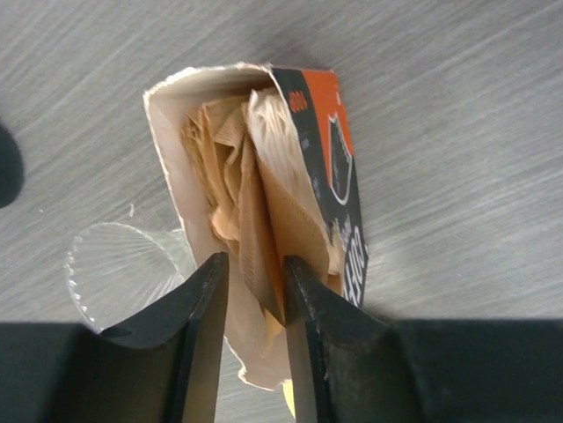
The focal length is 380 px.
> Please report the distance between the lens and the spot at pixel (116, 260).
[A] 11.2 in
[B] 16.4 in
A
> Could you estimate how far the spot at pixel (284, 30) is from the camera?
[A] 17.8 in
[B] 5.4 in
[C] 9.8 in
C
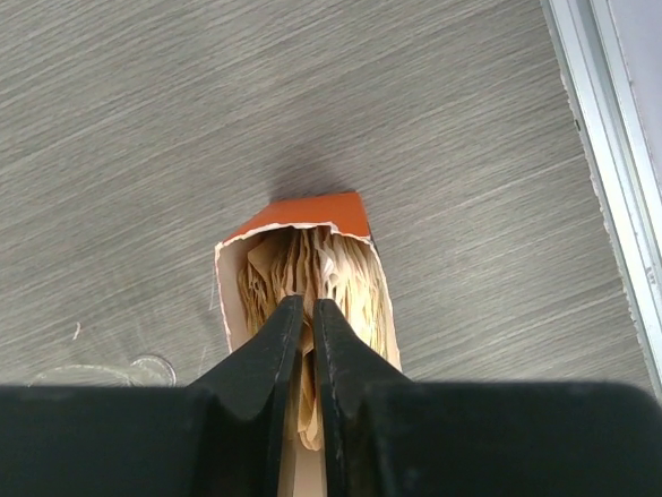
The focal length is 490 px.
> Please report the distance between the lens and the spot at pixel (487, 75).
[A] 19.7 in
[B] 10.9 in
B
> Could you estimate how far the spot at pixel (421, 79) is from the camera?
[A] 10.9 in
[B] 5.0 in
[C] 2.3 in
A
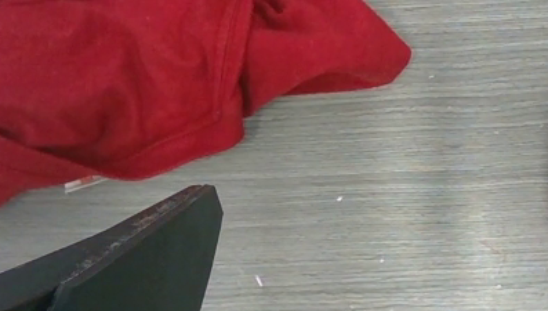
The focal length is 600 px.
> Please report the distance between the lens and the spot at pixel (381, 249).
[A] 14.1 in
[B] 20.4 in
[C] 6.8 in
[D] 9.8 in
A
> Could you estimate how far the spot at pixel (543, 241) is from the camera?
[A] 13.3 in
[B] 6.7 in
A
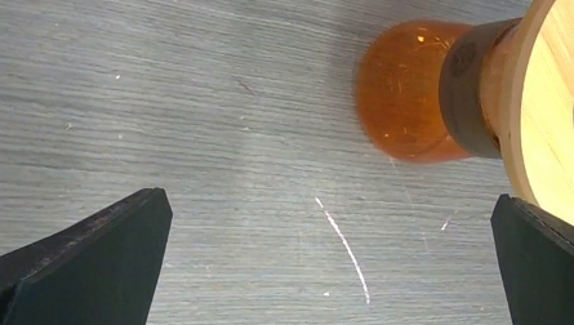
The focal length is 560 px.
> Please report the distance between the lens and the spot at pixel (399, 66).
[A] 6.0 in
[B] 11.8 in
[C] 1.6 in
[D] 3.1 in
B
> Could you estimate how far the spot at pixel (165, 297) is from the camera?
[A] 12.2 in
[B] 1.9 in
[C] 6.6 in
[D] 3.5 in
A
